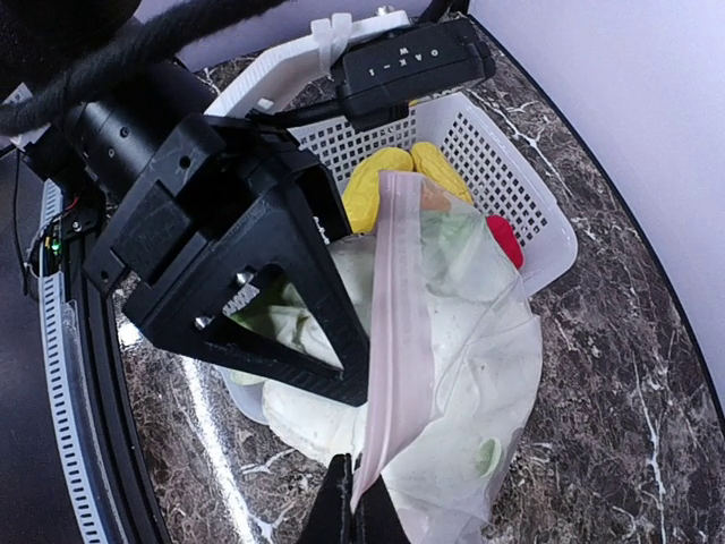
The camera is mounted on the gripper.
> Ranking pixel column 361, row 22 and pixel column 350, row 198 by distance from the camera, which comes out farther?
pixel column 350, row 198
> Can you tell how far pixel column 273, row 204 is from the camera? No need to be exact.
~10 centimeters
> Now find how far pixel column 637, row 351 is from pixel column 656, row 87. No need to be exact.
~35 centimeters
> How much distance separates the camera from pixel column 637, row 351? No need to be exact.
~39 centimeters
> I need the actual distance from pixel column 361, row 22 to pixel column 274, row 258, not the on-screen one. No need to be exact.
~8 centimeters
